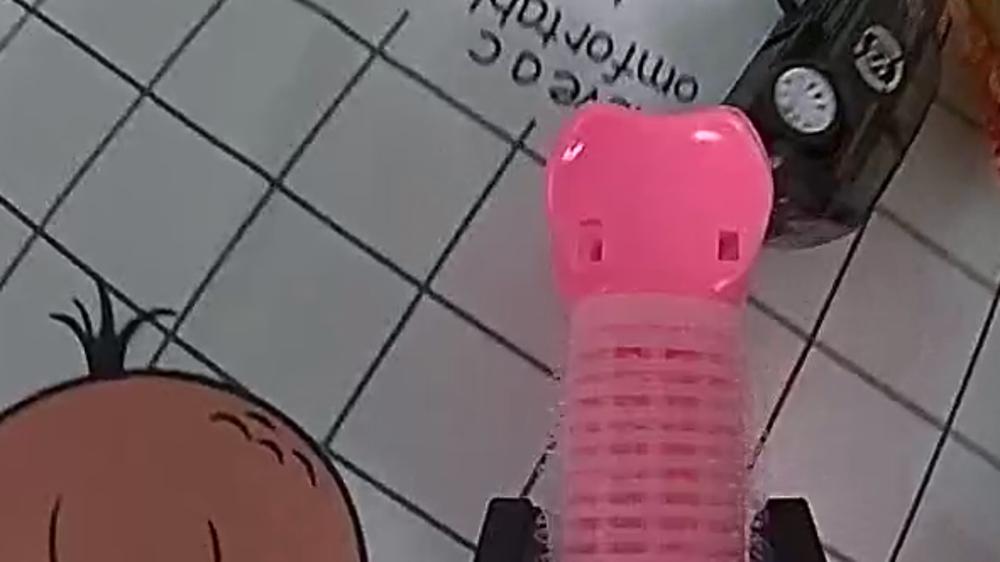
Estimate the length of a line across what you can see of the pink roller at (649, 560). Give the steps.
Physical span ≈ 2.1 cm
Edge pixels: (557, 560), (747, 560)
Span in pixels = 747 − 557 = 190 px
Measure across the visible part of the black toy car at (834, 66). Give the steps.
Physical span ≈ 2.9 cm
Edge pixels: (765, 39), (929, 103)
Span in pixels = √((929 − 765)² + (103 − 39)²) = 176 px
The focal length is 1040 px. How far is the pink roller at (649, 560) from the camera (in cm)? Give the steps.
Depth = focal length × physical span ÷ span in pixels = 1040 × 2.1 ÷ 190 = 11.5 cm
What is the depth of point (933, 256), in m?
0.183
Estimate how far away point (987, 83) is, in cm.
18.1
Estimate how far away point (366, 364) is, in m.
0.153
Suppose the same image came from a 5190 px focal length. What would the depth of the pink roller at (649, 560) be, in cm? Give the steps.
Depth = focal length × physical span ÷ span in pixels = 5190 × 2.1 ÷ 190 = 57.4 cm
